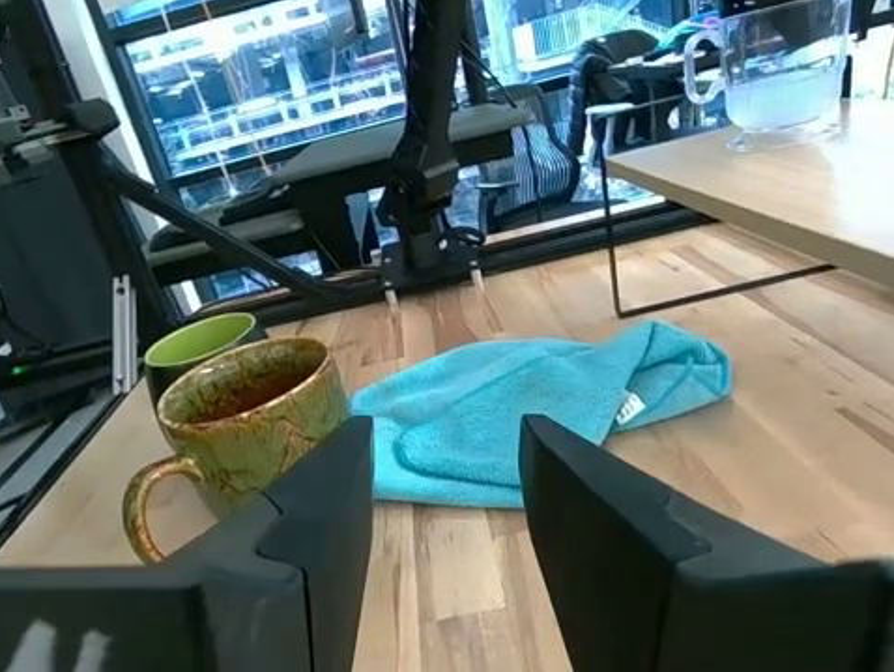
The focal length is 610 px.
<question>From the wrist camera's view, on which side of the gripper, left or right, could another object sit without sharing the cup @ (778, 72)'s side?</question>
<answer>left</answer>
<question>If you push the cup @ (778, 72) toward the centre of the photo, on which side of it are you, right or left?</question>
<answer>right</answer>
